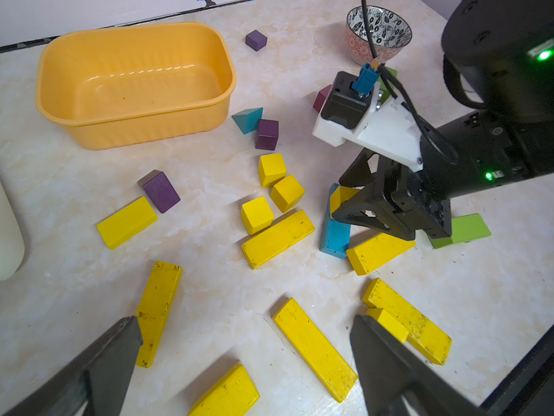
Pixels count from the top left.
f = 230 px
Input: To line the yellow cube at (288, 191) up horizontally with the yellow bar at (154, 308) in the image, which way should it not slide, right or left?
Output: right
Input: After a left-right flip of the image, is the yellow bar to the left or right of the yellow block at (327, 363)?
Output: right
